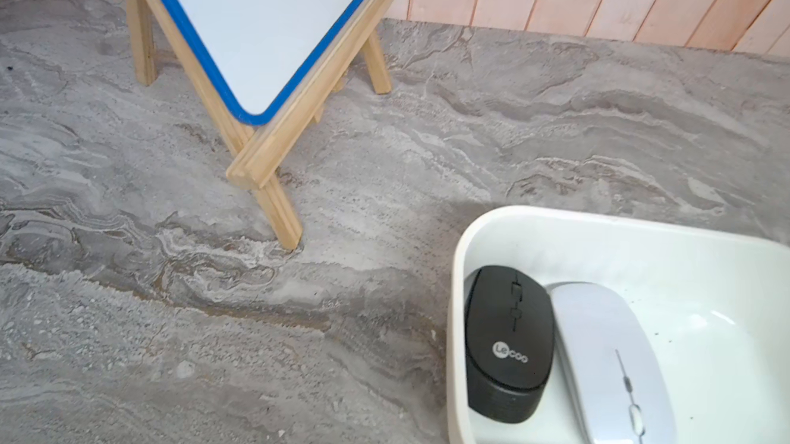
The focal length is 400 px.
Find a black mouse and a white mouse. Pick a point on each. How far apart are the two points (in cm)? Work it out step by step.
Black mouse: at (509, 315), depth ≈ 24.7 cm
White mouse: at (612, 369), depth ≈ 24.0 cm
Gap across the image ≈ 6.7 cm
Depth gap = 24.7 - 24.0 = 0.7 cm
Straight-line distance = √(gap across the image² + depth gap²) = √(6.7² + 0.7²) = 6.7 cm
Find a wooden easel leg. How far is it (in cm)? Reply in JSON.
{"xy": [140, 40], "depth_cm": 32.0}
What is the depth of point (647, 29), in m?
0.48
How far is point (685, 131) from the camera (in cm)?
39.4
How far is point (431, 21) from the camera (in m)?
0.47
